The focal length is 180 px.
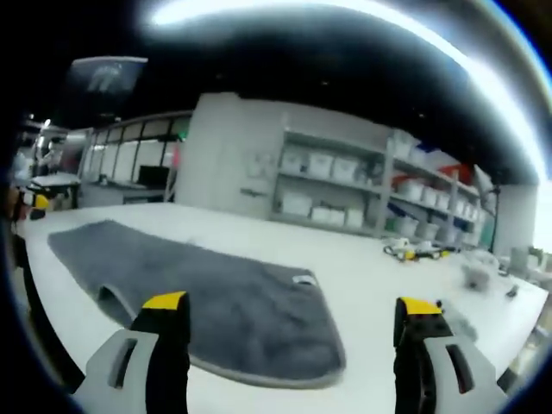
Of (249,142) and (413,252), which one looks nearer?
(413,252)

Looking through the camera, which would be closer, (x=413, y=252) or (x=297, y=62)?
(x=413, y=252)

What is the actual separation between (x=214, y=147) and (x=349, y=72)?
7.883ft

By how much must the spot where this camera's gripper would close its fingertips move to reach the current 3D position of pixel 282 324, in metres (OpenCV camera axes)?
(-0.016, 0.095, 0.093)

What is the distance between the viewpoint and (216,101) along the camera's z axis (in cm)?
269.8

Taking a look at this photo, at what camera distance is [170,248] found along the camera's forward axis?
37.8 cm

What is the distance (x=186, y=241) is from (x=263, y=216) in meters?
2.41

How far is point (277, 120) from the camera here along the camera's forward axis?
2.80m

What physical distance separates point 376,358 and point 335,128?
124.91 inches

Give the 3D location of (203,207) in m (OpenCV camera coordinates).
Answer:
(-1.387, -0.127, 2.867)

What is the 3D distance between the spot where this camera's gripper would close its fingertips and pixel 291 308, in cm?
16.3

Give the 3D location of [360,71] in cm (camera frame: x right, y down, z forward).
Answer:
(98.3, -188.6, 171.0)

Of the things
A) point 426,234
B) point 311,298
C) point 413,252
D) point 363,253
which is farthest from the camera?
point 426,234

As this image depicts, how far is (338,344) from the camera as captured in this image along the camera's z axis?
0.19 metres

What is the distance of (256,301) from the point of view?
0.884 ft

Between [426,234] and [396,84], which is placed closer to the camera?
[396,84]

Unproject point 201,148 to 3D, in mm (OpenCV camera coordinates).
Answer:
(-1444, -1133, 2766)

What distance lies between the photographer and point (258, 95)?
2.70 metres

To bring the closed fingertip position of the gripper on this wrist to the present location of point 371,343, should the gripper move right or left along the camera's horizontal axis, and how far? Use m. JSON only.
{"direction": "right", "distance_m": 0.108}

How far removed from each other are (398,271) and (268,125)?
2913 mm

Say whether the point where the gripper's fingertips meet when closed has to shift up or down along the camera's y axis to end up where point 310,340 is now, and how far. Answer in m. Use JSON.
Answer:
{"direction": "down", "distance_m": 0.104}

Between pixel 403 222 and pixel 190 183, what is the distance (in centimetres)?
353.1

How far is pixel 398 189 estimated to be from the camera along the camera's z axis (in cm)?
260.4

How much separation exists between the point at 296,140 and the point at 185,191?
2.03m

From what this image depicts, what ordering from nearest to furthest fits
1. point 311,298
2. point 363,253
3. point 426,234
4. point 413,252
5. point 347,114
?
1. point 311,298
2. point 413,252
3. point 363,253
4. point 426,234
5. point 347,114

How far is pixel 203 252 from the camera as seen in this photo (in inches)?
16.79

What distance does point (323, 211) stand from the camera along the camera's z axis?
2.53m
